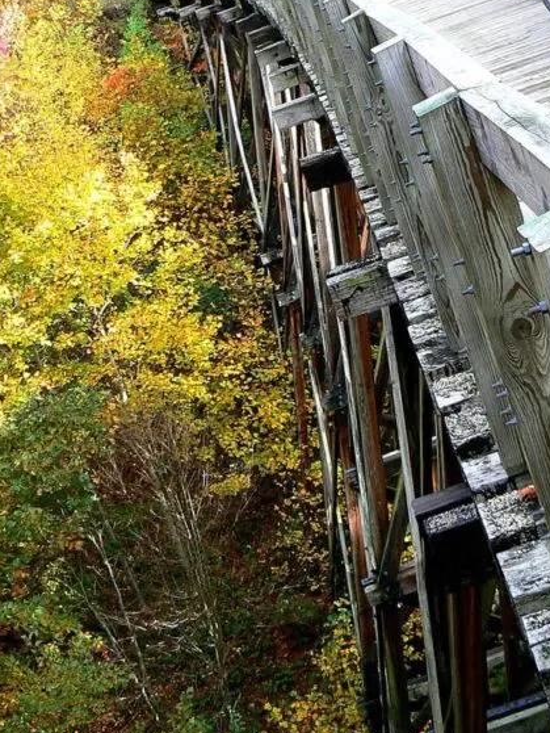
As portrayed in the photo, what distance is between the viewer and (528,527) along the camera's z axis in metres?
3.00

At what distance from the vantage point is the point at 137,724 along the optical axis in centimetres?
1508

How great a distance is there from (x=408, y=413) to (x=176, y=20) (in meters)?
28.1

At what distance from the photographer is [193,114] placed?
1082 inches

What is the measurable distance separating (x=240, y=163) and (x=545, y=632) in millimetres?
20785

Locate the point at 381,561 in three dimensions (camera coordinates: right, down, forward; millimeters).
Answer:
(779, 1425, 8578)

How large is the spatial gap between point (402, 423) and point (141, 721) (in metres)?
10.2

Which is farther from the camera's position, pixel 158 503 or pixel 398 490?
pixel 158 503

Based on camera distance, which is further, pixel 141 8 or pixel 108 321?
pixel 141 8

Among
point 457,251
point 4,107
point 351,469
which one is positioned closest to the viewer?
point 457,251

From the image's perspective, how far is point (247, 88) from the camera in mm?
24244

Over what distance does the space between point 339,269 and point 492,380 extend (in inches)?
130

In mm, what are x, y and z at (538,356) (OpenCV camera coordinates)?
(550, -20, 2426)

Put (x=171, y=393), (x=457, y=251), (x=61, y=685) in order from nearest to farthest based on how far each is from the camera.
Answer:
(x=457, y=251) → (x=61, y=685) → (x=171, y=393)

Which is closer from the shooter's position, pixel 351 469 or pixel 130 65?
pixel 351 469

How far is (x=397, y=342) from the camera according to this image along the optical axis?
639cm

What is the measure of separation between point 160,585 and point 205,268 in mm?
7457

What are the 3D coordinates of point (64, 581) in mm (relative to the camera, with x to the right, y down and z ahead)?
(-2813, 2882, 15971)

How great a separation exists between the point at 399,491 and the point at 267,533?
10.7 metres

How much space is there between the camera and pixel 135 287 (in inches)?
791

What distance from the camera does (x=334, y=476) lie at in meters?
13.8

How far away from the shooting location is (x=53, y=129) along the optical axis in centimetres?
2181

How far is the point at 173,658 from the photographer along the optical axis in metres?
16.5
